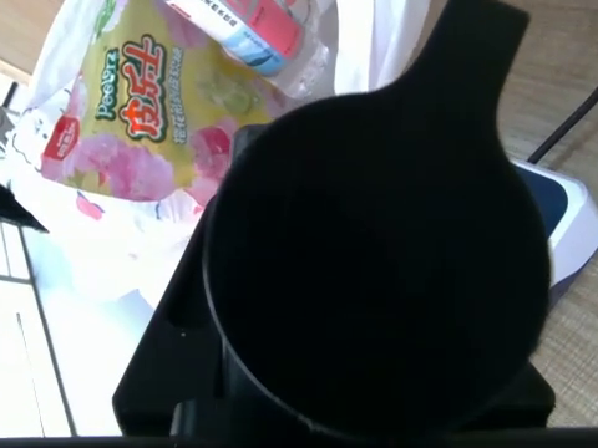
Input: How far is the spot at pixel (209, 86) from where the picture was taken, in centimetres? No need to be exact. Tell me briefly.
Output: The camera sees the spot at pixel (209, 86) at a depth of 33 cm.
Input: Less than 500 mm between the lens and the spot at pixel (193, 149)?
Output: yes
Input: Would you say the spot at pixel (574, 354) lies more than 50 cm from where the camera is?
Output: no
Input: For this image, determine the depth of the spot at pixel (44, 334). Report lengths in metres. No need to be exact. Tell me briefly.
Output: In camera coordinates, the spot at pixel (44, 334) has a depth of 2.21 m.
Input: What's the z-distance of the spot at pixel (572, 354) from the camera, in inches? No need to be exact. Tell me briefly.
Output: From the lens, the spot at pixel (572, 354) is about 8 in away.
